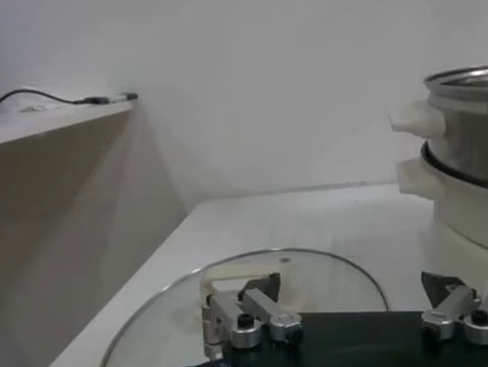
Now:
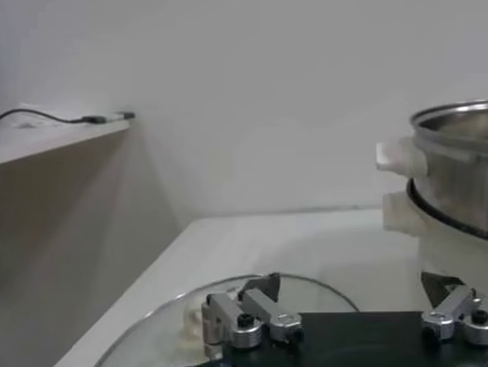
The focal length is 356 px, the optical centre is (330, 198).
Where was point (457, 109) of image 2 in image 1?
[472, 73]
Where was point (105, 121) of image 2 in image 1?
[108, 101]
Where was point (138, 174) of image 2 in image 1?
[143, 157]
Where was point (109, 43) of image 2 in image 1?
[107, 22]
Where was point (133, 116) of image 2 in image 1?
[136, 97]
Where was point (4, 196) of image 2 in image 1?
[11, 183]
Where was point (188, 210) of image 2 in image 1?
[195, 191]
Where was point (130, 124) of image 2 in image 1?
[133, 105]
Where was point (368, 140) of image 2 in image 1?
[374, 114]
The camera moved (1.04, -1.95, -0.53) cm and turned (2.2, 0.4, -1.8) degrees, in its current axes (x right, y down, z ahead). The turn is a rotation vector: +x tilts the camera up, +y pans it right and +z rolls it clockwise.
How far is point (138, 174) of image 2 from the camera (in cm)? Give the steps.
Same point in image 1: (143, 157)
Lens distortion: small
Corrected for the turn = (143, 157) rotated by (-2.2, -0.4, 1.8) degrees = (142, 165)
Disparity in y = 165 - 174 = -9 px, too small to triangulate
Depth: about 71.7 cm
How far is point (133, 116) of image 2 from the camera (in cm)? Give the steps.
Same point in image 1: (136, 97)
Lens distortion: small
Corrected for the turn = (136, 97) rotated by (-2.2, -0.4, 1.8) degrees = (138, 105)
Disparity in y = 105 - 116 = -11 px
Pixels from centre = 105 - 198 = -93 px
Depth = (focal length * move down - pixels from centre * move ahead) / disparity = (356 * (-1.95) - (-93) * (-0.53)) / (-11) = (-694.2 - 49.29) / (-11) = -743.49 / (-11) = 67.6 cm
